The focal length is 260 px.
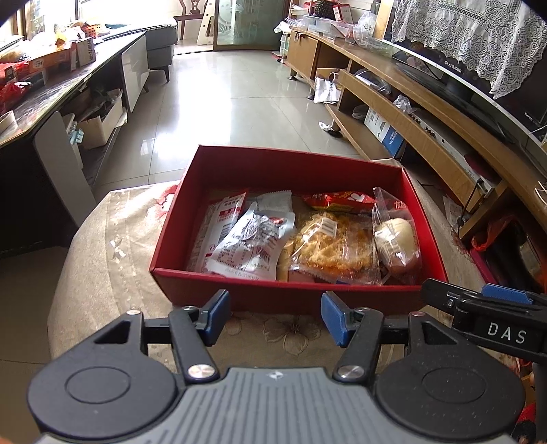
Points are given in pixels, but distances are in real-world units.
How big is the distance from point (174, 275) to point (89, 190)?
45.4cm

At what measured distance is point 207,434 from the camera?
38 mm

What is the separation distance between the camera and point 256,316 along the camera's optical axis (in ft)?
0.809

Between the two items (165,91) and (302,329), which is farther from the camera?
(165,91)

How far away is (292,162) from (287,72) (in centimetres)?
171.4

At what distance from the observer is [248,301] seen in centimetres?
22.2

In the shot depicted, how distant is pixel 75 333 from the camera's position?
19.9cm

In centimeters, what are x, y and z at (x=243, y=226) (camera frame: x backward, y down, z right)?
(-25.0, -1.0, -3.3)

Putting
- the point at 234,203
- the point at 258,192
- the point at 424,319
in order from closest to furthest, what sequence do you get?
the point at 424,319, the point at 234,203, the point at 258,192

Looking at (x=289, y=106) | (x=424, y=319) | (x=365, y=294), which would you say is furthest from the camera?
(x=289, y=106)

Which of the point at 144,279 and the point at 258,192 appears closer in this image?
the point at 144,279

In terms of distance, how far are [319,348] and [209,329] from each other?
170 millimetres

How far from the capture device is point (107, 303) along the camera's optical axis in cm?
22.8

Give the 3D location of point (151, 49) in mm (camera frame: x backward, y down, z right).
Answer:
(-1055, -1108, -739)

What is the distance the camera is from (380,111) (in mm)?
644

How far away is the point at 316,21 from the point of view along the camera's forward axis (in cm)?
91.0

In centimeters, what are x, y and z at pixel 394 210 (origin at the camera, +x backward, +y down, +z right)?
(-23.6, -2.7, 11.9)

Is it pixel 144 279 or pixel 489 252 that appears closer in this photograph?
pixel 144 279

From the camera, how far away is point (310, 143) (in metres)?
0.960

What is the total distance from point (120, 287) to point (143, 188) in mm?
156

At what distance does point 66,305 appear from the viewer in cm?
21.5

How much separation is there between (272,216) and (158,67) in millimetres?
1563

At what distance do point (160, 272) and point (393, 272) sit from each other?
0.209 metres
